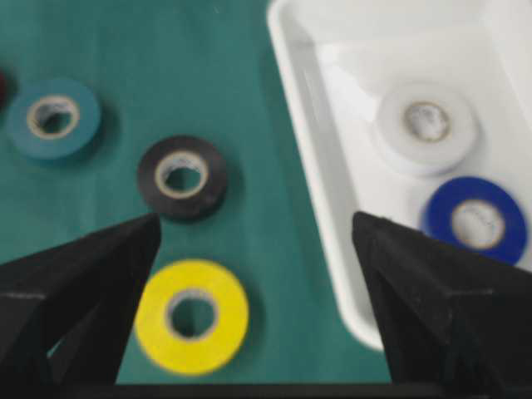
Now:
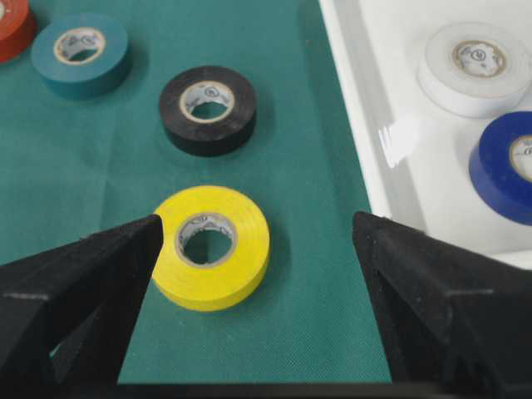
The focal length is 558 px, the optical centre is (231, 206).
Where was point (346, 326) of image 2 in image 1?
[316, 381]
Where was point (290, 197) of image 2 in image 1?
[262, 261]
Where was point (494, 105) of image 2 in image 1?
[439, 168]
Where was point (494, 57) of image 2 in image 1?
[440, 120]
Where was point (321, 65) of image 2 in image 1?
[283, 125]
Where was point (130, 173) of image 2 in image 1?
hidden
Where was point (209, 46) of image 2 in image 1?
[177, 108]
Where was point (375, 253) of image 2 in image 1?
on the gripper
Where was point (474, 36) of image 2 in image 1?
[423, 98]
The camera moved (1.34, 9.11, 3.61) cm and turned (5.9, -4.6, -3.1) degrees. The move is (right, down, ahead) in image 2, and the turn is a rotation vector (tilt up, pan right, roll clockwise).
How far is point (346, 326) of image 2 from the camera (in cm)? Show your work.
Same point in image 1: (316, 381)
Lens distortion: small
Corrected for the turn = (316, 381) rotated by (-5.9, 4.6, 3.1) degrees = (355, 456)
Shift in y = 456 - 326 = 130 px
Pixels from centre = 456 - 206 = 250 px
Depth = (focal length * move down - pixels from centre * move ahead) / shift = (558 * 9.11 - 250 * 3.61) / 130 = (5083.38 - 902.5) / 130 = 4180.88 / 130 = 32.2 cm
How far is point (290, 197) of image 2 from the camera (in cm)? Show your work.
Same point in image 1: (262, 261)
Lens distortion: small
Corrected for the turn = (262, 261) rotated by (-5.9, 4.6, 3.1) degrees = (303, 323)
Shift in y = 323 - 197 = 126 px
Pixels from centre = 323 - 206 = 117 px
Depth = (focal length * move down - pixels from centre * move ahead) / shift = (558 * 9.11 - 117 * 3.61) / 126 = (5083.38 - 422.37) / 126 = 4661.01 / 126 = 37.0 cm
